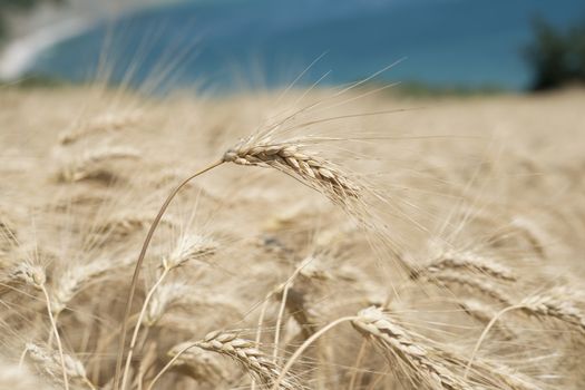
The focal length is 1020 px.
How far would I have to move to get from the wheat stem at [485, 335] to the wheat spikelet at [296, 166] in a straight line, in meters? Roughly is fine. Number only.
0.20
